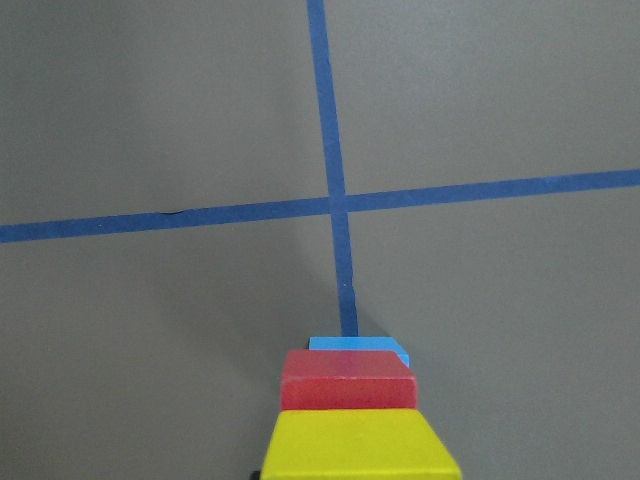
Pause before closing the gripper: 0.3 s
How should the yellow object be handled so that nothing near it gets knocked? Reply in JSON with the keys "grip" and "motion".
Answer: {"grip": "hold it gently by two opposite sides", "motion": "move it slowly and straight up, without sideways bumps"}
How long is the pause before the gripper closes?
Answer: 0.3 s
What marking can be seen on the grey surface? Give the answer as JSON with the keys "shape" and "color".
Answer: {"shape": "two straight lines crossing", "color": "blue"}
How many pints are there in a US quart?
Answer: There are 2 pints in a US quart.
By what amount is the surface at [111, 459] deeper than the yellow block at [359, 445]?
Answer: 12.6 cm
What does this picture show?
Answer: Yellow, red and blue blocks are lined up at the bottom of the view, over a grey surface marked with crossing blue lines.
